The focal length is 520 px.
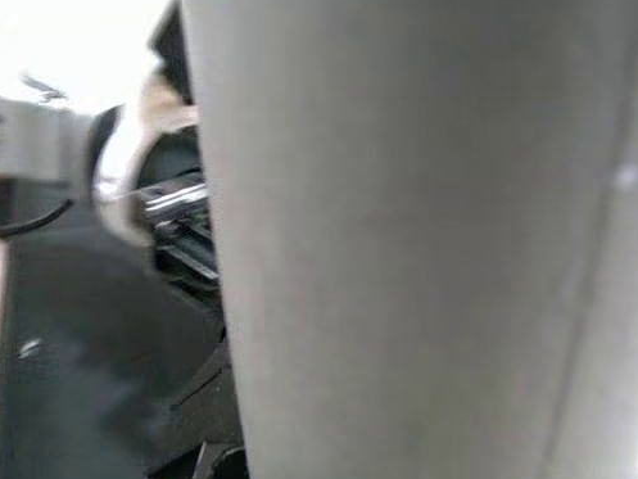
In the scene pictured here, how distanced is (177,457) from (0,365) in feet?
0.790

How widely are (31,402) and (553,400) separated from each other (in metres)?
0.255

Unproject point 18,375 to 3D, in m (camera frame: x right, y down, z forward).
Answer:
(-0.145, 0.066, 0.257)

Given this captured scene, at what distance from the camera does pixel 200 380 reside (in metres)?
0.080

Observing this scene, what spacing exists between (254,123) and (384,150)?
0.043 feet

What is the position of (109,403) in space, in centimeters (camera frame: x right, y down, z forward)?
(-9.7, 7.6, 24.5)

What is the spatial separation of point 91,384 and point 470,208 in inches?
9.86

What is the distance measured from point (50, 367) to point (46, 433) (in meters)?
0.037

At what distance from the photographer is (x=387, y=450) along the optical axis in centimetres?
5.7

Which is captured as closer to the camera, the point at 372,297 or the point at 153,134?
the point at 372,297

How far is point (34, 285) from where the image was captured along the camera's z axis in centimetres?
30.4

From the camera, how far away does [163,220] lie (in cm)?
20.6

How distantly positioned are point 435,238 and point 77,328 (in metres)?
0.275

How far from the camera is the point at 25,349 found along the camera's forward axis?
26.9 centimetres

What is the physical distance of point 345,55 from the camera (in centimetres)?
4.7

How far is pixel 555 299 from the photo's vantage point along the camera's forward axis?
1.88 inches

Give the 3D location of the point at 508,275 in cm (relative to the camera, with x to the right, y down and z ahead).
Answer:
(1.8, 0.3, 4.8)

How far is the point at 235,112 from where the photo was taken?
0.052 metres

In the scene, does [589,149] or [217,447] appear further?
[217,447]

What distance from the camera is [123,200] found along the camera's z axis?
0.688 feet

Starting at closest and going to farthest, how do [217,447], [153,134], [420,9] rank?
[420,9], [217,447], [153,134]

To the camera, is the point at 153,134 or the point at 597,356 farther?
the point at 153,134

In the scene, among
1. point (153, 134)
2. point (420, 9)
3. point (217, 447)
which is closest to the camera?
point (420, 9)
